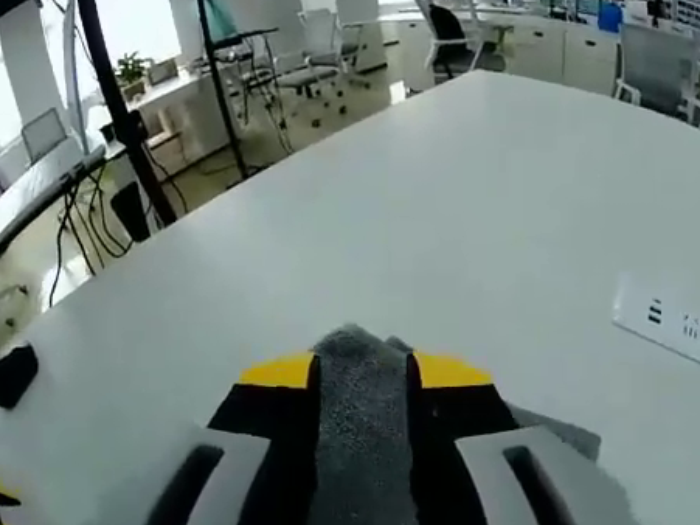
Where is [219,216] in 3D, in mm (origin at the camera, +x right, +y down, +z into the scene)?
(-162, -53, 383)

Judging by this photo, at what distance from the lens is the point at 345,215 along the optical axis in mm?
343

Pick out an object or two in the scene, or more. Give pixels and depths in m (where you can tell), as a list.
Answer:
- mouse (10, 375)
- towel (362, 429): 0.175 m

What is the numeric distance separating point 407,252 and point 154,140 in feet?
13.17

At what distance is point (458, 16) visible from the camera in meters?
1.78

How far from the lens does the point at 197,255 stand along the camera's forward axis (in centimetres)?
33.4

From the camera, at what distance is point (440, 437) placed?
0.07 metres

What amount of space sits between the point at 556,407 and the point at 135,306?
0.37 m

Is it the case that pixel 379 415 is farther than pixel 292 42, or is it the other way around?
pixel 292 42

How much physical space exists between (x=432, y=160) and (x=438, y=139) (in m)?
0.07

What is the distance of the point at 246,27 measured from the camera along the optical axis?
3352 mm

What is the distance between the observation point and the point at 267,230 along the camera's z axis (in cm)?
34.6

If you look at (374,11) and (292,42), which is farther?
(292,42)

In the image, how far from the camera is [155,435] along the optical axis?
0.19 m

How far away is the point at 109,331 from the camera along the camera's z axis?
0.27 m

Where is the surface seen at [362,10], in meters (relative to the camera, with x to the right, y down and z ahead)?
(0.148, -3.119, 3.218)

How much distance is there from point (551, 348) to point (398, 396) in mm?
113

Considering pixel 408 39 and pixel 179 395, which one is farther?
pixel 408 39
